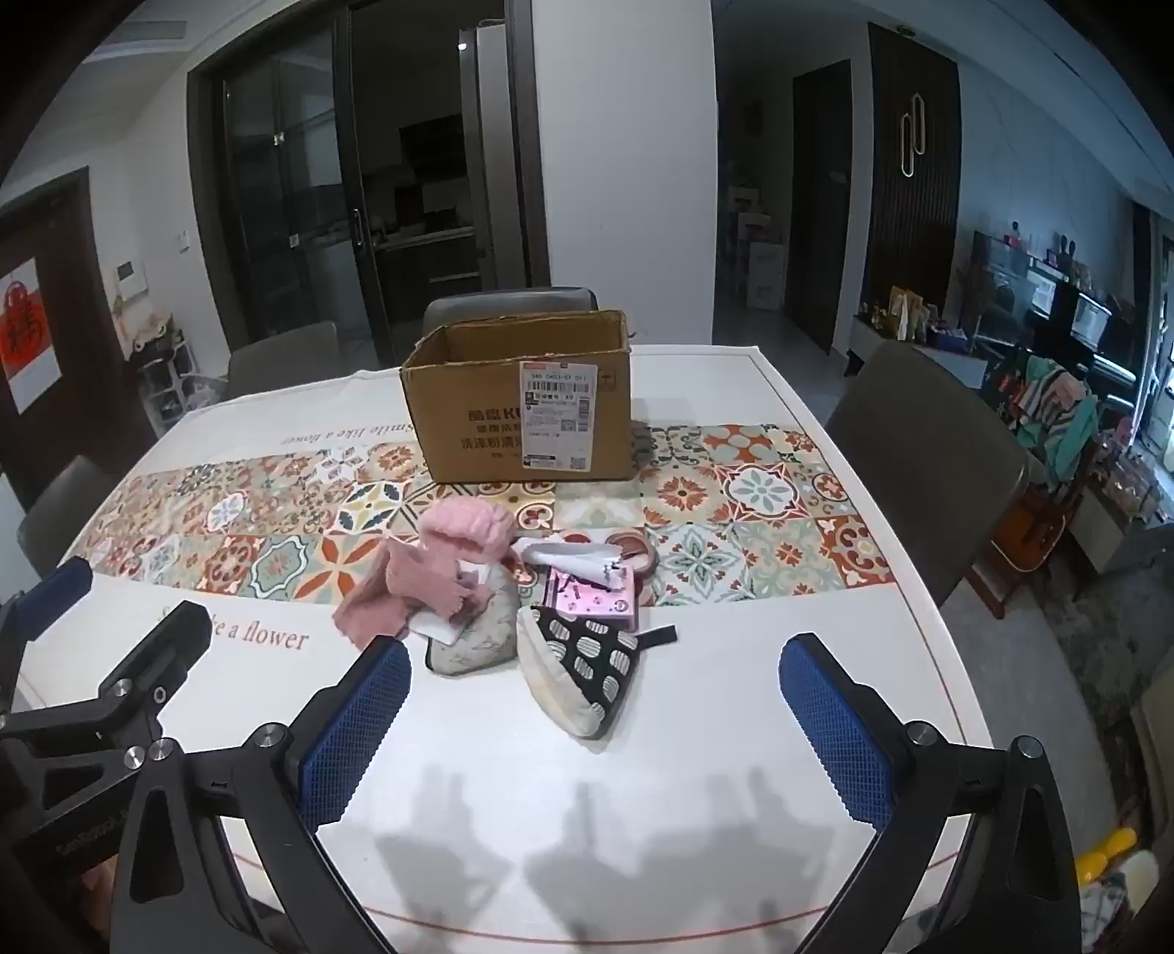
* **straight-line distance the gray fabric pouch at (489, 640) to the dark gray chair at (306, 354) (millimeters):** 882
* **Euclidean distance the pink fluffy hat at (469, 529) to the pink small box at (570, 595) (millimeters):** 106
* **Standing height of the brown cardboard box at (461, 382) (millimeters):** 148
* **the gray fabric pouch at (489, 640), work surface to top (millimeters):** 30
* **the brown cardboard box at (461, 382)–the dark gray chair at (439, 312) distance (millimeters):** 510
